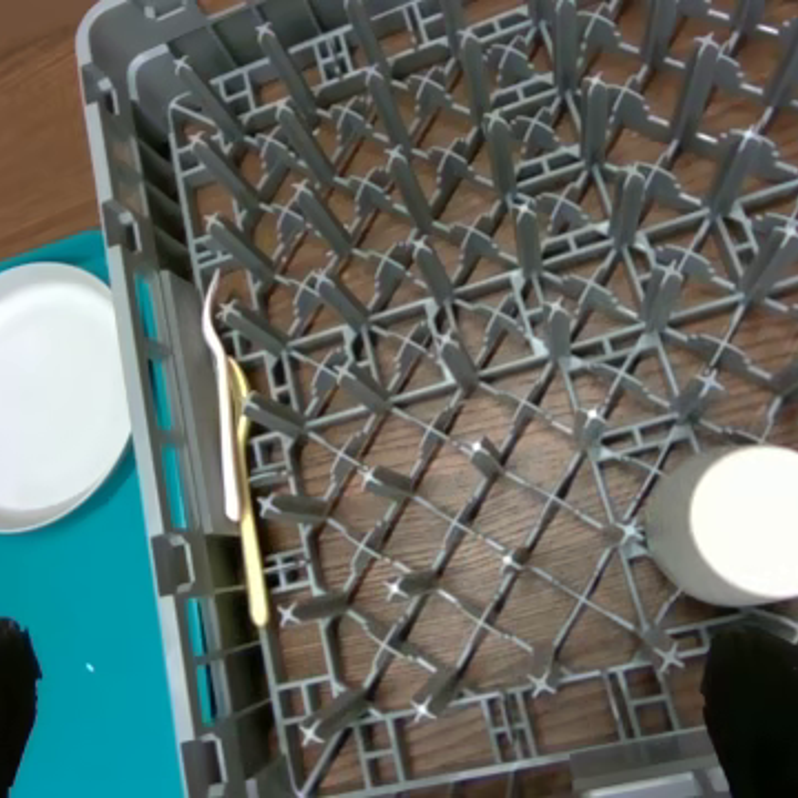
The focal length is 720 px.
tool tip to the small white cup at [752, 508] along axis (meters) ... 0.158
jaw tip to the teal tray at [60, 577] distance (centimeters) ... 43.3
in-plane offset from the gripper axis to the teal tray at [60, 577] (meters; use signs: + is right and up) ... [-0.203, -0.232]
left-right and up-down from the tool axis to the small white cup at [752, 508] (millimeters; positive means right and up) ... [144, -80]
